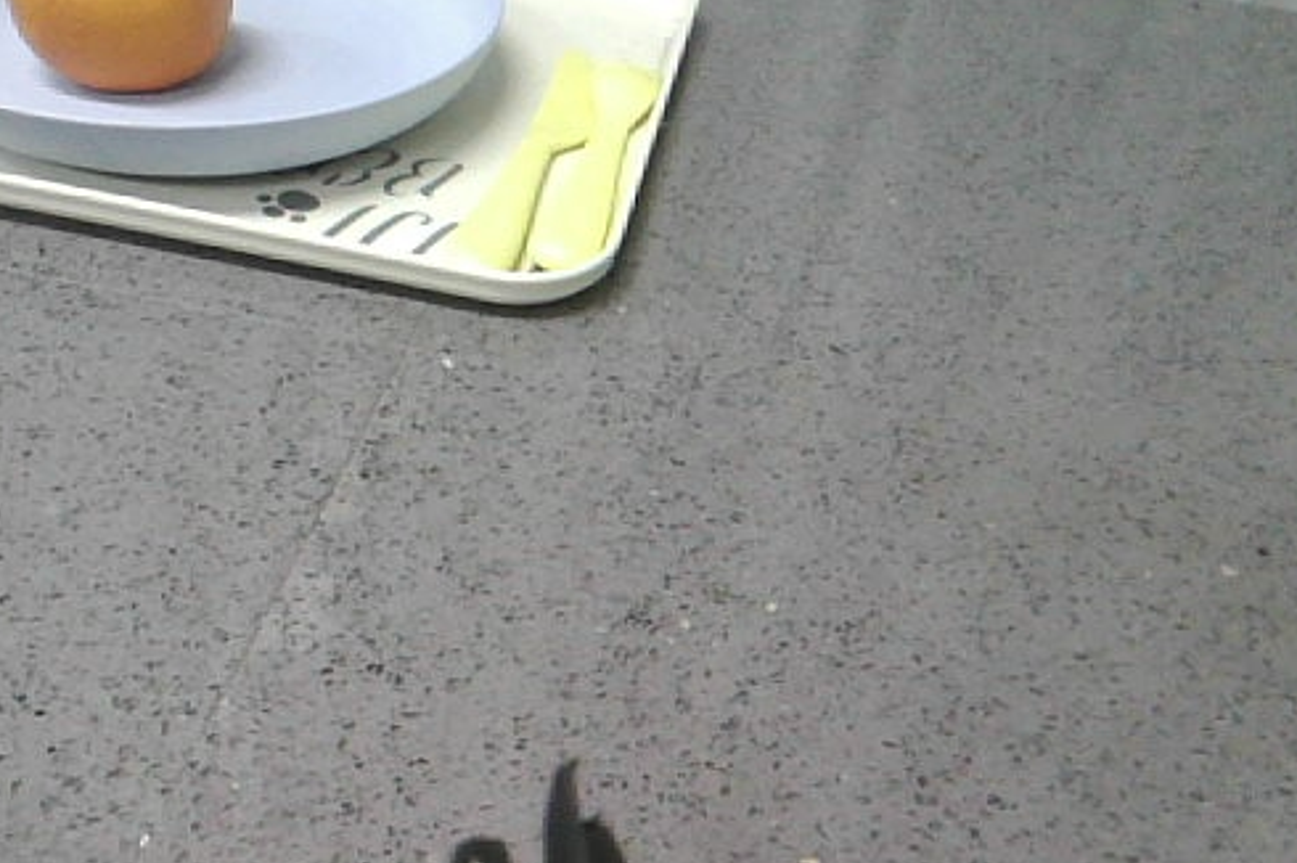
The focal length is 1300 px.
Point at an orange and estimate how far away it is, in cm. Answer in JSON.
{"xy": [125, 33], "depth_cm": 43.0}
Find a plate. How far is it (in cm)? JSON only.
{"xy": [337, 64], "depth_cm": 50.1}
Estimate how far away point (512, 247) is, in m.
0.41
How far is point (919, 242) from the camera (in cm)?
44.2
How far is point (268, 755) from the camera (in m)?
0.27
